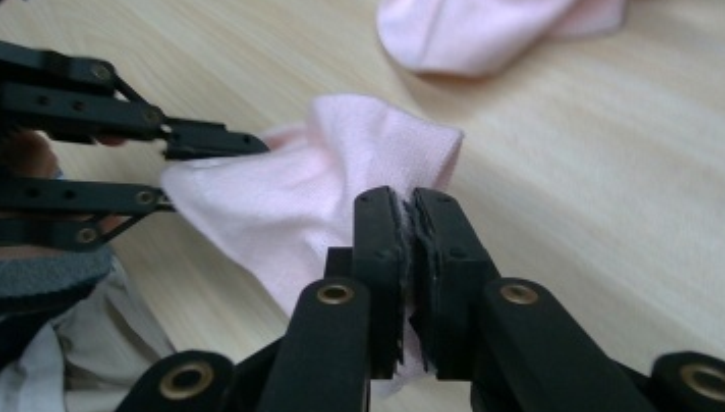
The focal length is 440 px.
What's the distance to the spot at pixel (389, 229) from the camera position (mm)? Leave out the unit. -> 88
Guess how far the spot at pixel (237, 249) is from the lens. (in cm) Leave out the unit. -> 14.0
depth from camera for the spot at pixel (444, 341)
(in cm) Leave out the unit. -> 7.7
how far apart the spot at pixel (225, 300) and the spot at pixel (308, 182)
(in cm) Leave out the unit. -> 9.2
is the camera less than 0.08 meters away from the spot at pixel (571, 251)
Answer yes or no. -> no
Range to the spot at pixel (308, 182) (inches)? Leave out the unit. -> 5.4
